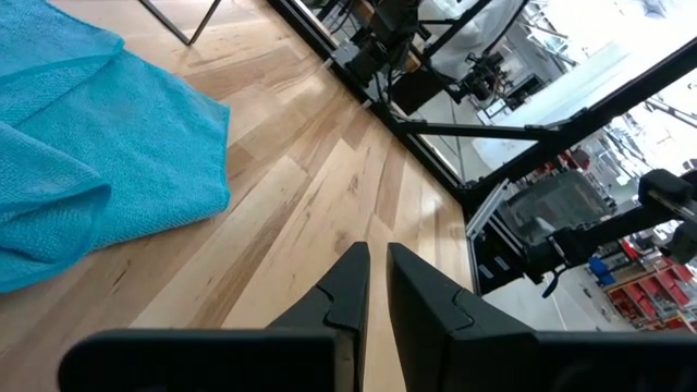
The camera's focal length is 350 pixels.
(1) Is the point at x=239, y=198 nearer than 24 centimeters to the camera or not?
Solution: No
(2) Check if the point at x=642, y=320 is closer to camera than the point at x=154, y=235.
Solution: No
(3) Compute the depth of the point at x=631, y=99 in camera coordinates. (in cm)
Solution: 60.6 centimeters
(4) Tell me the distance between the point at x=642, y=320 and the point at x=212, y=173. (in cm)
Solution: 555.6 centimeters
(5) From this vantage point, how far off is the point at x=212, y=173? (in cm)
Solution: 29.5 centimeters
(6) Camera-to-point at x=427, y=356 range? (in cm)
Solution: 6.9 centimeters
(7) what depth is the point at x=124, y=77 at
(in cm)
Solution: 28.5 centimeters
